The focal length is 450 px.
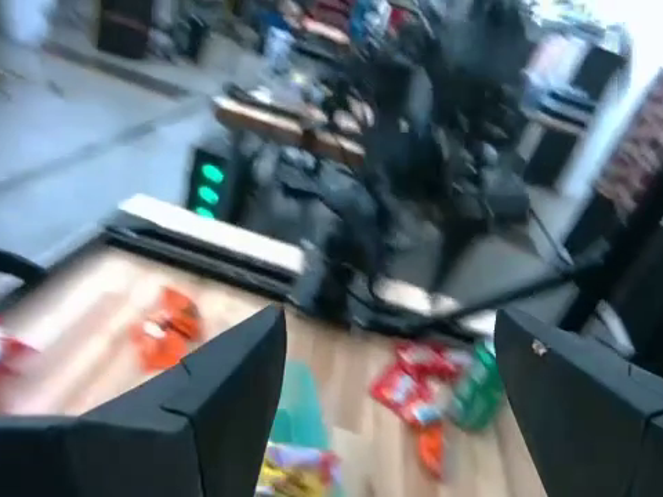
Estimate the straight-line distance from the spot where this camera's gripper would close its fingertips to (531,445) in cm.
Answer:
3.8

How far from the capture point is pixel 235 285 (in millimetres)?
724

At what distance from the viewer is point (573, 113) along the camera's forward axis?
3.586 metres

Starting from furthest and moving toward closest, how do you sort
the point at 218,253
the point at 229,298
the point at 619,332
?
the point at 619,332 → the point at 218,253 → the point at 229,298

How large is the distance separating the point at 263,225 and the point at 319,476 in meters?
2.094

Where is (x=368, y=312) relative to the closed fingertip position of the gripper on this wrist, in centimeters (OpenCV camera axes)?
(4.4, 8.4, 61.2)

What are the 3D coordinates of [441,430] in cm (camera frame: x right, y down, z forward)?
(13.9, 23.0, 55.6)

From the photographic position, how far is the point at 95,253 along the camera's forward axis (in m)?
0.693

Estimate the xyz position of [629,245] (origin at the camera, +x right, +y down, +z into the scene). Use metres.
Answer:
(0.409, -0.005, 0.590)

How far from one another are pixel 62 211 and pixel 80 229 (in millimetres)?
190

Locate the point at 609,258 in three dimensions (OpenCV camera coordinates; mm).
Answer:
(391, 14, 605)

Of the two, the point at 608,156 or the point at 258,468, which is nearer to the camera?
the point at 258,468

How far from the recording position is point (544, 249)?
367.5cm

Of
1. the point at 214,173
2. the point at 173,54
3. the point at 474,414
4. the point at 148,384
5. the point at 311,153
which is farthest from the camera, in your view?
the point at 173,54

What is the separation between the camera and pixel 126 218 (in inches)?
30.10

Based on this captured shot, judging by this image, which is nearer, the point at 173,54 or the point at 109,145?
the point at 109,145

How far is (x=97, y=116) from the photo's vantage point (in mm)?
3557

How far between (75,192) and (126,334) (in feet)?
7.577

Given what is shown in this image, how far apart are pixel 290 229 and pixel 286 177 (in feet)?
1.493

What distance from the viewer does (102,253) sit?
2.293ft

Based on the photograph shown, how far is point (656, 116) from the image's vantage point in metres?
3.166

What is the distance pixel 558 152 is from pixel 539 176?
26.3 centimetres

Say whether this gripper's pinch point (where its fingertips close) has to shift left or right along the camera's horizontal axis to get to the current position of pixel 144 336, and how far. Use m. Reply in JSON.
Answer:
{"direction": "left", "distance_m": 0.252}

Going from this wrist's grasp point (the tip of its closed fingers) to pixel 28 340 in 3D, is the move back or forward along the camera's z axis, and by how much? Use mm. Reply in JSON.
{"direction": "forward", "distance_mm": 416}

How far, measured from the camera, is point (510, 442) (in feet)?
1.937

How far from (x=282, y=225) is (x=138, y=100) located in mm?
2525

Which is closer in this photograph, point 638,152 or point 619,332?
point 619,332
